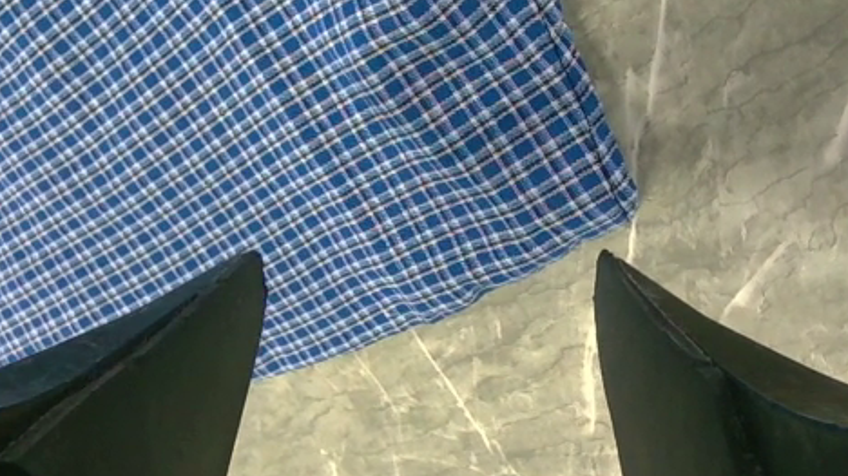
Forward gap along the tool axis between gripper tips and the cloth at <196, 11>? A rough figure will do. Reply in plain English.
3 inches forward.
am i left of the cloth at <196, 11>
no
